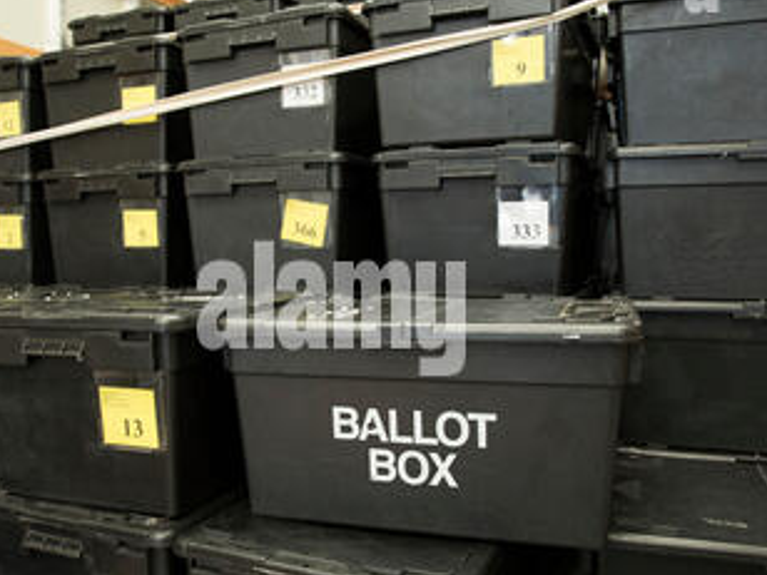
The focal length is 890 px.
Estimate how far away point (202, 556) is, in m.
1.33
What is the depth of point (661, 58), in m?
1.55
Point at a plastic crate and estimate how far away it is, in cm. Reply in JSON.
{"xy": [442, 426], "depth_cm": 127.0}
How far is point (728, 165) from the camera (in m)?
1.52
